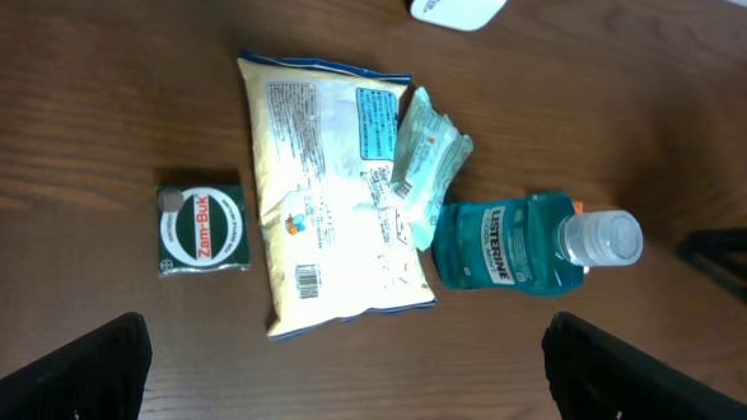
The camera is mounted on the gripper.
Q: After a 0.08m push forward along its pointing axis, is the end effector still shy of the blue Listerine bottle? (yes/no)
A: Yes.
Q: how far is the teal wipes packet at (434,148) in front of gripper along the direction its pointing
[metres]
A: Around 0.270m.
Q: How much reach is still needed along the approach axis to get level with the green Zam-Buk box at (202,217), in metres?
A: Around 0.184m.
Q: How far away does the white snack bag at (337,241) sit from the point where this was shot, in metres?
A: Around 0.307m.
Q: Say whether the arm needs to shift left or right to align with the teal wipes packet at (434,148).
A: Right.
Q: For the next grasp on the green Zam-Buk box, shift left or shift right?
A: Left.
Q: Tell me the sideways distance I'd have to cover to line up with the white snack bag at (337,241). [metres]
A: 0.004m left.
